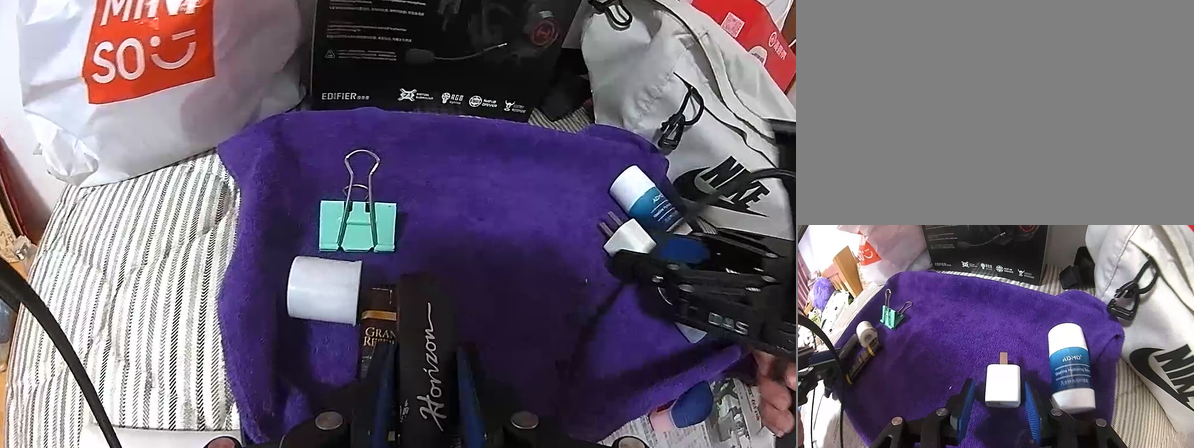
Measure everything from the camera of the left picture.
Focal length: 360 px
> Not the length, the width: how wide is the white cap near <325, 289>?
approximately 1.2 inches
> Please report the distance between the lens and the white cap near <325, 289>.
approximately 5.8 inches
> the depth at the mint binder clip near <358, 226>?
approximately 7.3 inches
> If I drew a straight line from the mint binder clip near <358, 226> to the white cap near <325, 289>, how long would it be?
approximately 2.0 inches
